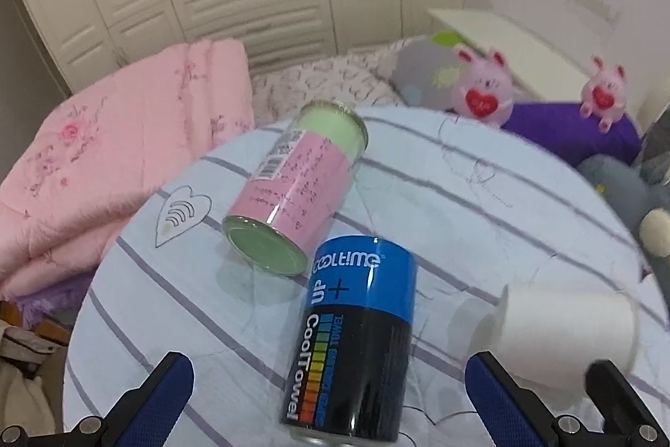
How far should the jaws open to grab the pink-labelled green can, in inches? ~2.5 inches.
Estimate depth: the pink-labelled green can. (Unit: inches) ~7.8 inches.
Could you estimate how far the pink quilt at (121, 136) is from the camera, in inches? ~28.0 inches.
